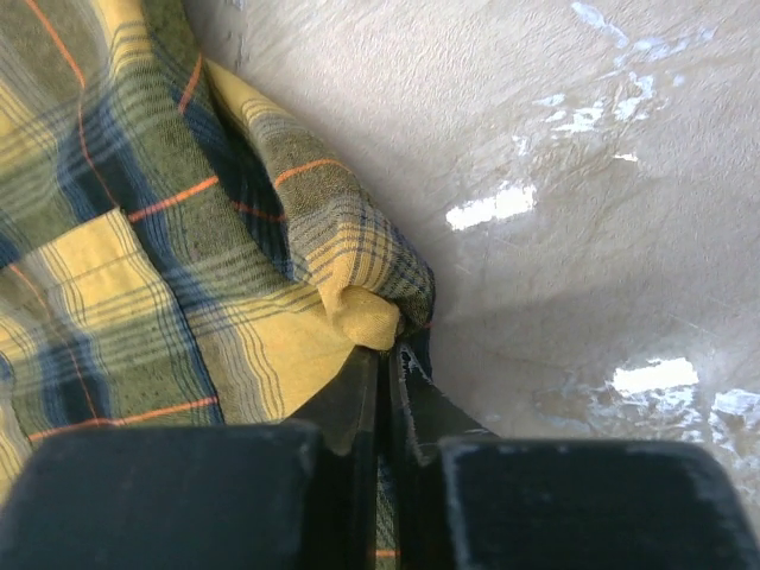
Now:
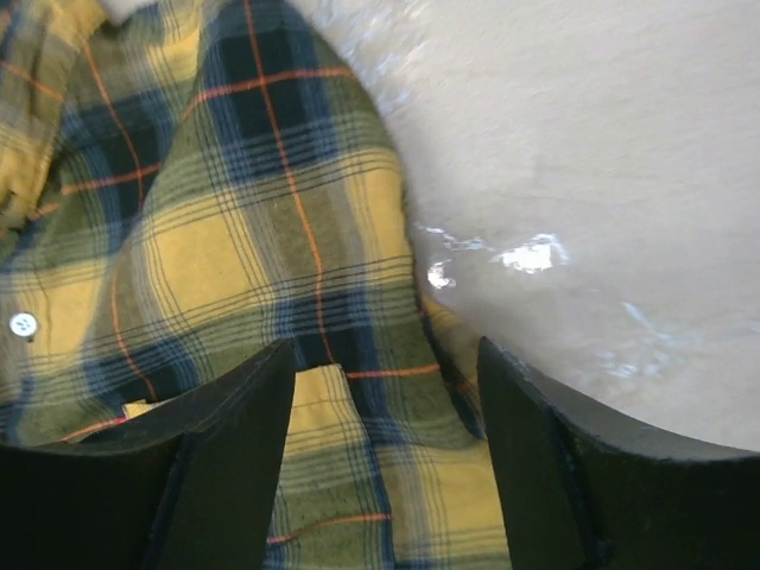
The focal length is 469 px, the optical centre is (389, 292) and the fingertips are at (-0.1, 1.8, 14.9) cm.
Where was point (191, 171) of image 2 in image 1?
out of view
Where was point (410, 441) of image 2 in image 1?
[213, 295]
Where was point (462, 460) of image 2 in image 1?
[273, 309]
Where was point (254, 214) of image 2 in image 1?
out of view
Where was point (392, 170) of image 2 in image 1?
out of view
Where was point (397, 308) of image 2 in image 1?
[136, 106]
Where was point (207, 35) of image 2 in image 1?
out of view
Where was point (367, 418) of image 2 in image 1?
[165, 273]
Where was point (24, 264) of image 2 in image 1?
out of view
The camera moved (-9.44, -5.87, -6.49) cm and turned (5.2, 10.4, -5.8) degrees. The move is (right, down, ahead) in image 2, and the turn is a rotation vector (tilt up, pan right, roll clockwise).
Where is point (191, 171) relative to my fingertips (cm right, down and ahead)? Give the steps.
In image 1: out of view, so can't triangulate
Depth by eye ≈ 19.8 cm
Right of the camera = (x - centre x) · depth / focal length = (191 - 389) · 19.8 / 469 = -8.4 cm
Down from the camera = (y - centre y) · depth / focal length = (171 - 292) · 19.8 / 469 = -5.1 cm
Offset = (right, down, depth) - fingertips = (-8.4, -5.1, 19.8) - (-0.1, 1.8, 14.9) = (-8.3, -6.9, 4.9) cm
Is that point where the fingertips would close? no
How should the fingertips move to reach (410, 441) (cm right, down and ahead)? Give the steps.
In image 1: (213, 295)
Lens distortion: small
Corrected for the turn = (213, 295) rotated by (-5.2, -10.4, 5.8) degrees = (105, 316)
Disparity in x = 105 - 410 = -305 px
Pixels from centre = 105 - 389 = -284 px
Depth = (focal length · move right - pixels from centre · move ahead) / disparity = (469 · (-9.44) - (-284) · (-6.49)) / (-305) = (-4427.36 - 1843.16) / (-305) = -6270.52 / (-305) = 20.6 cm
Right of the camera = (x - centre x) · depth / focal length = (410 - 389) · 20.6 / 469 = 0.9 cm
Down from the camera = (y - centre y) · depth / focal length = (441 - 292) · 20.6 / 469 = 6.5 cm
Offset = (right, down, depth) - fingertips = (0.9, 6.5, 20.6) - (-0.1, 1.8, 14.9) = (1.0, 4.7, 5.7) cm
Is that point where the fingertips would close? no
